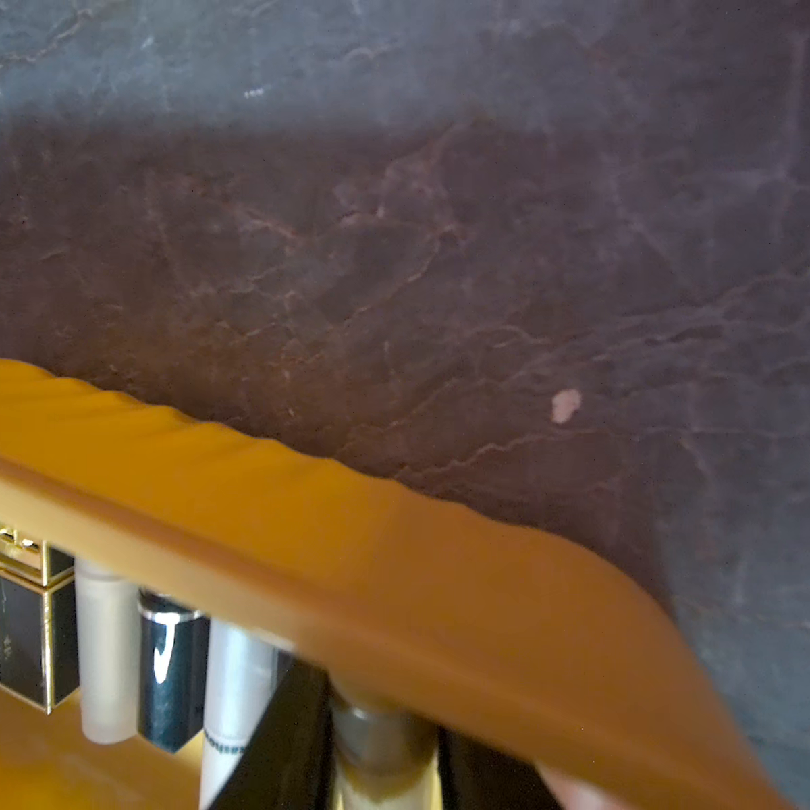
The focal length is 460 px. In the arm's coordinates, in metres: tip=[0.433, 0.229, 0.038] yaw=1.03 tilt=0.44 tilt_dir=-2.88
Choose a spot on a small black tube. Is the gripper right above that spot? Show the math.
Small black tube: at (175, 628)
Spot straight below the gripper: (383, 655)
Error right in the picture ~ -0.055 m
Error up in the picture ~ -0.007 m, ignoring height (the point only appears above the landing spot because of the viewpoint)
Picture right, in the arm's axes = (cos(yaw), sin(yaw)) = (cos(1.03), sin(1.03)) = (0.515, 0.857)
Picture up, in the arm's axes = (-sin(yaw), cos(yaw)) = (-0.857, 0.515)
Move = error right * picture right + error up * picture up = -0.055 * (0.515, 0.857) + (-0.007) * (-0.857, 0.515) = (-0.022, -0.051) m
Target = tip + move = (0.433, 0.229) + (-0.022, -0.051) = (0.411, 0.178) m
Distance to move = sqrt((-0.022)**2 + (-0.051)**2) = 0.056 m
Lined up (within 0.02 m)? 0.056 >= 0.02, so no
